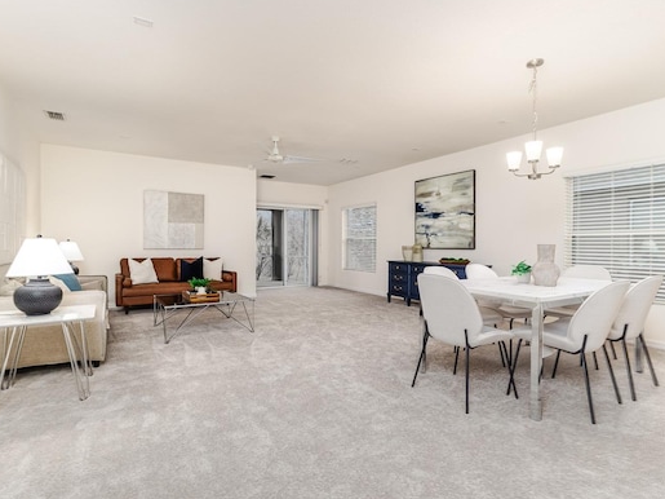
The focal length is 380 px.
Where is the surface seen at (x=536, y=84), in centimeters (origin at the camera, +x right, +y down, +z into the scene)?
(185, -150, 353)

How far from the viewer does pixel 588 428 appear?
2.24 metres

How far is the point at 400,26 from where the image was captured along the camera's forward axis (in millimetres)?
2556

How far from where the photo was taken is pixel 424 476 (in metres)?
1.74

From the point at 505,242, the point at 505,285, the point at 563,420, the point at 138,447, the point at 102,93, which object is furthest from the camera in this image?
the point at 505,242

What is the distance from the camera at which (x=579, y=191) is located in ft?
15.5

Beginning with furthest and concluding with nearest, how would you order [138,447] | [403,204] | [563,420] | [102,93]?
[403,204], [102,93], [563,420], [138,447]

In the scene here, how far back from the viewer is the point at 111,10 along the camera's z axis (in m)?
2.35

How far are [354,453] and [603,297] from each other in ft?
5.58

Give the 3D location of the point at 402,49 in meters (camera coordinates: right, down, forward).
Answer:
(0.52, -1.50, 2.87)

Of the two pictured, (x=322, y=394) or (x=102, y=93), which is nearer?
(x=322, y=394)

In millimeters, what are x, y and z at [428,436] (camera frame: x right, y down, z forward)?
(523, 1031, 2107)

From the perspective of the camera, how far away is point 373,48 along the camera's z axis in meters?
2.84

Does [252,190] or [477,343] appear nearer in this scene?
[477,343]

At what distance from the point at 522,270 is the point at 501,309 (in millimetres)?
527

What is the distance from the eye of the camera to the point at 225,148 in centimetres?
577

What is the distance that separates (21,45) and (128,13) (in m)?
1.10

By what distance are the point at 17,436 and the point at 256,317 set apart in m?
3.41

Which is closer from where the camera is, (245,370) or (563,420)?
(563,420)

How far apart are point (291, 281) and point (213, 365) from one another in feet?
19.2

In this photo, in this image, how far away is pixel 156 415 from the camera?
2.28 meters

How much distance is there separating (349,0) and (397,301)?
5410mm

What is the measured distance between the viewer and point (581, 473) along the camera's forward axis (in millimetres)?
1793
